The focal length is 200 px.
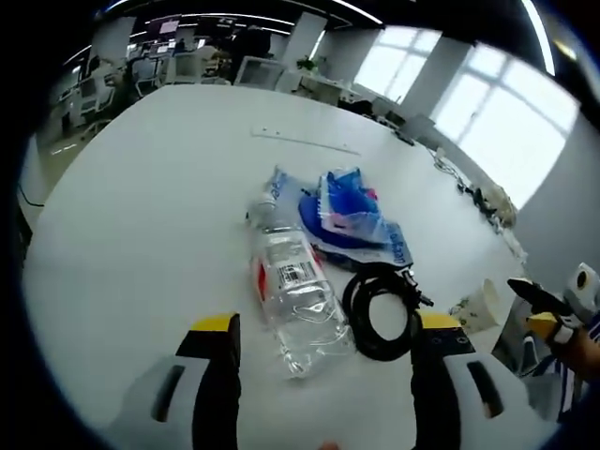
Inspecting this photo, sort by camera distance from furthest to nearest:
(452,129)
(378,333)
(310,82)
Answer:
(310,82)
(452,129)
(378,333)

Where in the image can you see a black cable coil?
[382,309]

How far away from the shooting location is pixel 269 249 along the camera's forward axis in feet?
0.492

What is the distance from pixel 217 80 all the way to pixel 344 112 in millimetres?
1914

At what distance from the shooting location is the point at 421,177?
0.624 meters

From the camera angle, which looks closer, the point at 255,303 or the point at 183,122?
the point at 255,303

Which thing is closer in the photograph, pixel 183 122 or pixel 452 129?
pixel 183 122

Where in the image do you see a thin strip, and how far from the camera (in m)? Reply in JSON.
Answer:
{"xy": [301, 141], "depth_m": 0.432}

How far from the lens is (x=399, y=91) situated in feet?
8.420

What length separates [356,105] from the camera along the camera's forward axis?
2.225 meters

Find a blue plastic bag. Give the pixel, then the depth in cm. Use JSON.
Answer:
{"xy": [347, 221], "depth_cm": 23.5}

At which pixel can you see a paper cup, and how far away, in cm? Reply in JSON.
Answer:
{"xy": [478, 305], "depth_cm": 17.6}

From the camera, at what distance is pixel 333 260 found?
0.234 metres

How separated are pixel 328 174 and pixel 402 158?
505 millimetres

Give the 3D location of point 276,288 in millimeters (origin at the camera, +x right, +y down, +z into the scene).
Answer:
(-30, 40, 134)

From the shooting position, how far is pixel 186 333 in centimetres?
12.2

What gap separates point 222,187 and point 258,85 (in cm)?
181.4

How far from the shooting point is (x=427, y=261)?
309 millimetres

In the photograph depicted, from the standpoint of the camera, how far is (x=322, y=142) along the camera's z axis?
470mm

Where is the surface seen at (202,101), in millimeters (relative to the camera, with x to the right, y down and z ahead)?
(-366, -407, 446)

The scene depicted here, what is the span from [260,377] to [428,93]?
334.5 centimetres

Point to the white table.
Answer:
[141,206]

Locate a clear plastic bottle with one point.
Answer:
[296,290]
